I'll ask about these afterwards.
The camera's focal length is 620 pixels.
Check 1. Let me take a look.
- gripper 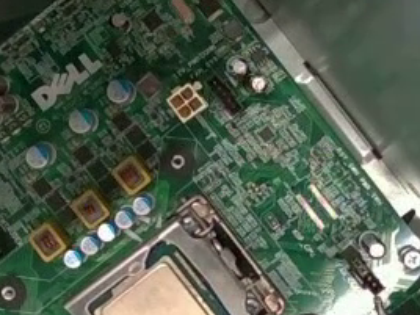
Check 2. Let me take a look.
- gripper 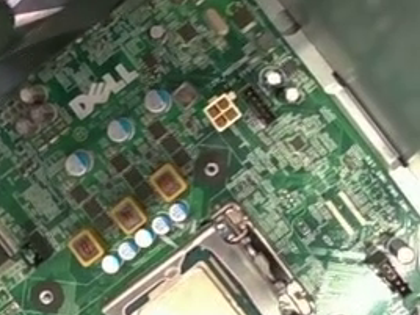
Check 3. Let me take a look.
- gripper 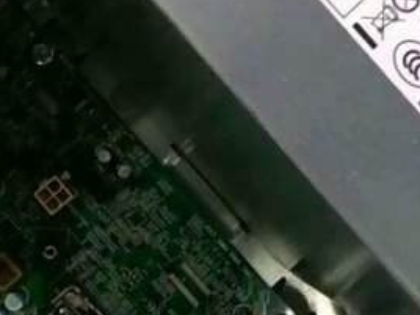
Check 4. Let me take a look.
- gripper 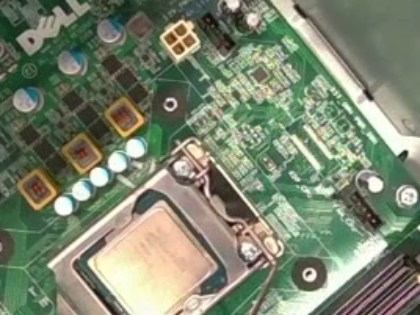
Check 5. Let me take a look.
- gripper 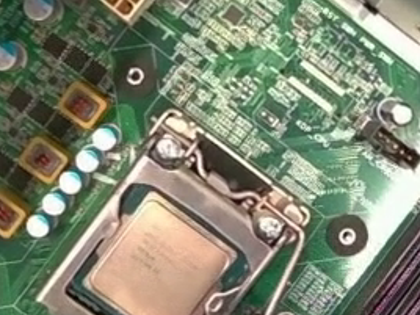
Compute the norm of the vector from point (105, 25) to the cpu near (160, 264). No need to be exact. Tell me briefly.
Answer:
Around 0.07 meters, point to point.
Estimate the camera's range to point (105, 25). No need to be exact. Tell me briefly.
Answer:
The depth is 0.17 meters.
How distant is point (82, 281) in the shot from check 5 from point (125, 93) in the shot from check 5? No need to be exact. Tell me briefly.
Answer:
Close to 0.05 meters.
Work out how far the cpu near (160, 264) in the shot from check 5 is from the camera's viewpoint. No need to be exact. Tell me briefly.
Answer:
Around 0.17 meters.
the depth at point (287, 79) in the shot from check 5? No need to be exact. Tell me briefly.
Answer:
0.17 meters.
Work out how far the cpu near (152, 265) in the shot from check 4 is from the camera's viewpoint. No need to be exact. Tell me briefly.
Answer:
Its depth is about 0.21 meters.
